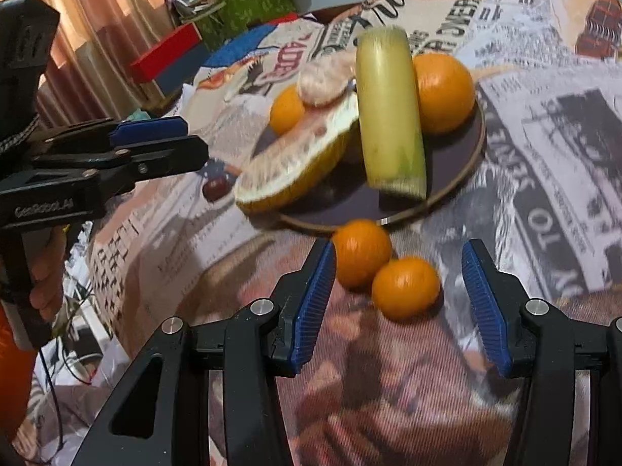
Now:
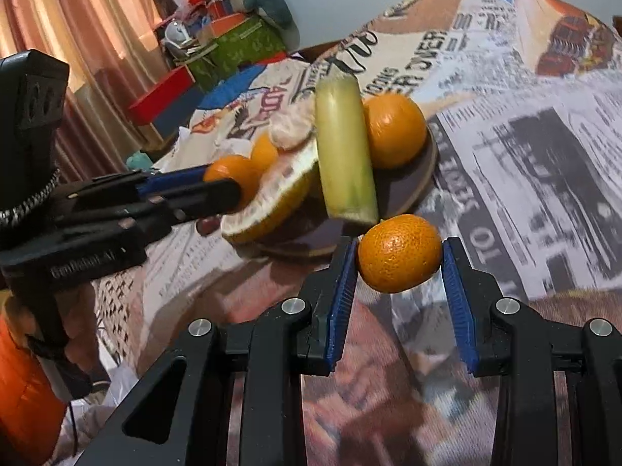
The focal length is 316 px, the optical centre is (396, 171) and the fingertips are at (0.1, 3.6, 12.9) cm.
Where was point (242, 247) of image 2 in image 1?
[259, 218]
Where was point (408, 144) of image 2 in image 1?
[457, 110]
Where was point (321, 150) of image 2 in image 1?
[364, 108]
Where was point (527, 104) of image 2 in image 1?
[573, 83]
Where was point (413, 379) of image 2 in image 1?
[472, 380]
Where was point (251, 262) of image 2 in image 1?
[267, 235]
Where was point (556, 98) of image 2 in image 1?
[600, 80]
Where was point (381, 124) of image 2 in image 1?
[430, 85]
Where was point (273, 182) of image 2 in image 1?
[302, 143]
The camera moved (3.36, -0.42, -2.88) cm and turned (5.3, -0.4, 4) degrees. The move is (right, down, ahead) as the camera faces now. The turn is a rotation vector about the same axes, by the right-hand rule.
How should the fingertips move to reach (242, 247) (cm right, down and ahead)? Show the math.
Same point in image 1: (259, 218)
Lens distortion: too large to triangulate
Depth ≈ 24.4 cm
Right of the camera ≈ -13.3 cm
Down from the camera ≈ 6.6 cm
Offset = (right, down, depth) − fingertips = (-13.3, 6.6, 24.4) − (0.1, 3.6, 12.9) = (-13.4, 3.0, 11.5) cm
Between the fingers? no
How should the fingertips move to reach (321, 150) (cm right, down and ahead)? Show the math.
Same point in image 1: (364, 108)
Lens distortion: small
With the camera's turn undone = (364, 108) rotated by (-5.3, 0.4, -4) degrees = (363, 140)
Parallax in x = 363 − 321 = 42 px
Pixels from centre = 363 − 396 = -33 px
Depth = (focal length × move right − pixels from centre × move ahead) ÷ parallax = (316 × 3.36 − (-33) × (-2.88)) ÷ 42 = (1061.76 − 95.04) ÷ 42 = 966.72 ÷ 42 = 23.0 cm
Right of the camera ≈ -5.6 cm
Down from the camera ≈ -1.6 cm
Offset = (right, down, depth) − fingertips = (-5.6, -1.6, 23.0) − (0.1, 3.6, 12.9) = (-5.7, -5.2, 10.1) cm
Between the fingers? no
